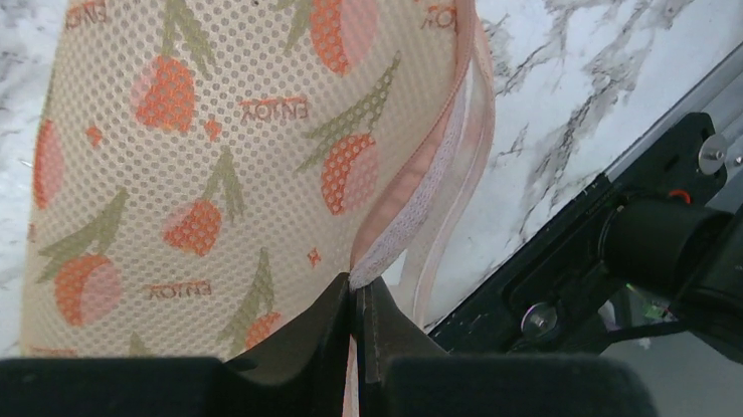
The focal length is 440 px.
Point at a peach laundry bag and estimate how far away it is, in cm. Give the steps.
Position in the image: (267, 126)
Opposite edges: (34, 169), (483, 169)
Size in the image = 483 − 34 = 449 px
Actual size ≈ 21.4 cm
Depth = focal length × actual size ÷ size in the image = 440 × 21.4 ÷ 449 = 21.0 cm
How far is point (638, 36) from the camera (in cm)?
27.6
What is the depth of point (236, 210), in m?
0.20
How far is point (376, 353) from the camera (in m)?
0.08
